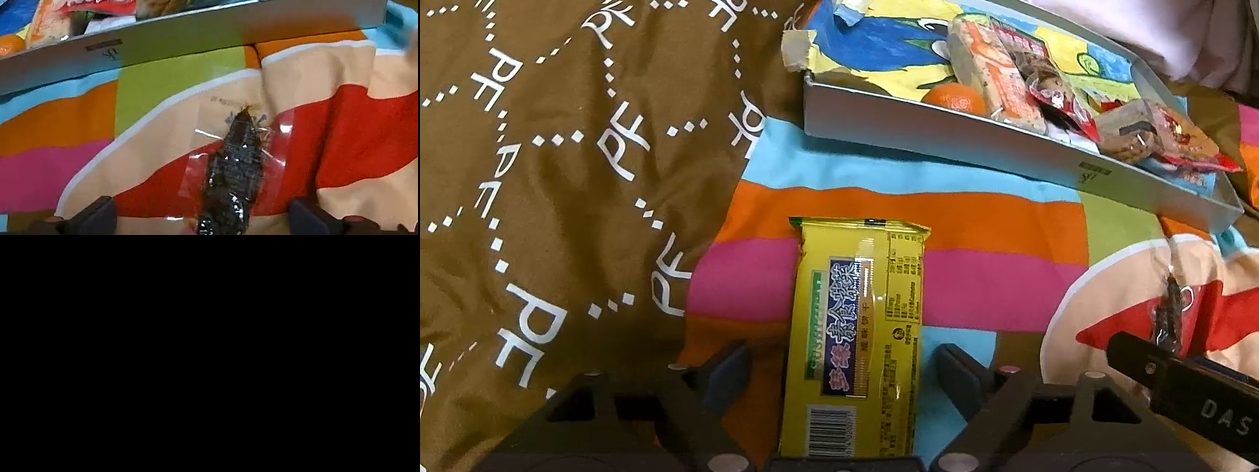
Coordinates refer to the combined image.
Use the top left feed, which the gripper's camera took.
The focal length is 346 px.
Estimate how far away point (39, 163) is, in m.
0.187
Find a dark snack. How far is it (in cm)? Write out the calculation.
Position in the image: (232, 181)
Opposite edges: (202, 191), (254, 203)
Apparent size = sqrt((254 - 202)^2 + (203 - 191)^2) = 53 px
Real size ≈ 2.5 cm
Distance = focal length * real size / apparent size = 346 * 2.5 / 53 = 16.3 cm
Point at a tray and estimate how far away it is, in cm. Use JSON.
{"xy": [247, 33], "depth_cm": 20.0}
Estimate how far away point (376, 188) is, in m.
0.144
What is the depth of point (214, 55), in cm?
20.8
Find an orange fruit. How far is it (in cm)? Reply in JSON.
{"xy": [4, 46], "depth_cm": 21.1}
